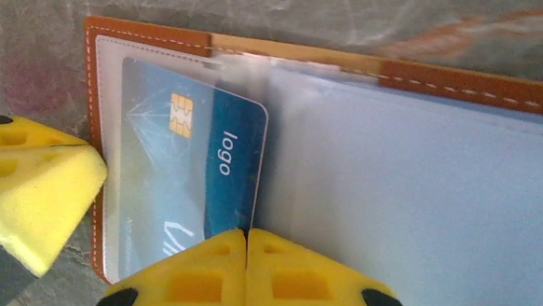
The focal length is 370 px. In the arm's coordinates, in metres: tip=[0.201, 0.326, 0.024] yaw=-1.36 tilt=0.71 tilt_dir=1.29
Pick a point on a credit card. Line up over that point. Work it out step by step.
Credit card: at (184, 161)
Spot straight below the gripper: (267, 237)
Offset right in the image ≈ -0.021 m
Offset up in the image ≈ 0.020 m
Image right, in the arm's axes = (cos(yaw), sin(yaw)) = (cos(-1.36), sin(-1.36)) = (0.209, -0.978)
Image up, in the arm's axes = (-sin(yaw), cos(yaw)) = (0.978, 0.209)
Move = offset right * image right + offset up * image up = -0.021 * (0.209, -0.978) + 0.020 * (0.978, 0.209) = (0.015, 0.025) m
New position = tip + move = (0.201, 0.326) + (0.015, 0.025) = (0.216, 0.351) m
Length of the move = sqrt(0.015^2 + 0.025^2) = 0.029 m
Lined up already (within 0.02 m)? 0.029 >= 0.02, so no
